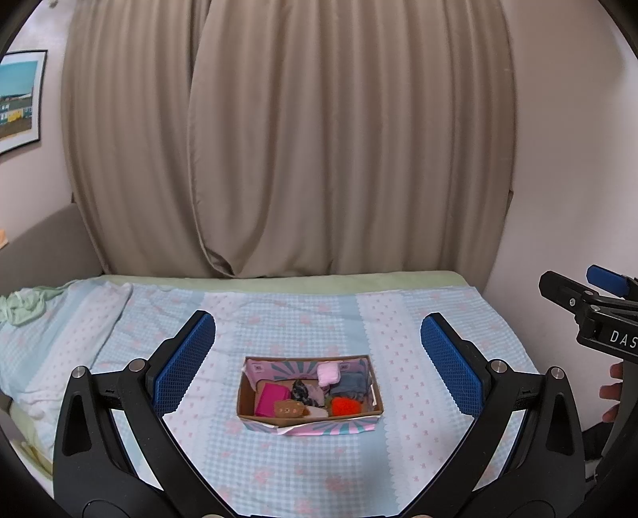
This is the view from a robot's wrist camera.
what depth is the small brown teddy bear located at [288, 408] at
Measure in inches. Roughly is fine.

18

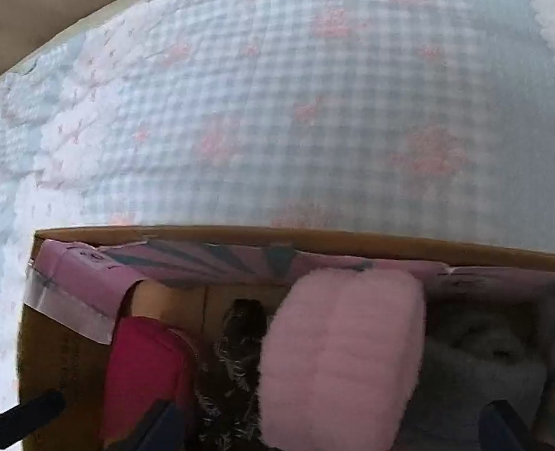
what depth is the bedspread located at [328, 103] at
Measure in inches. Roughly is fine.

10

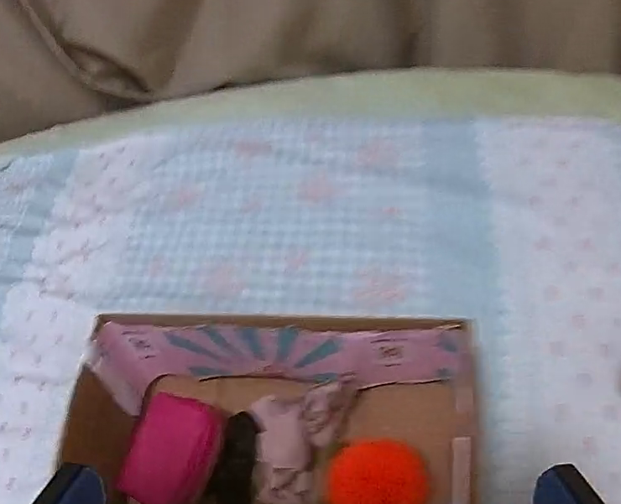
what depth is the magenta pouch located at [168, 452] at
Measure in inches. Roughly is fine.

15

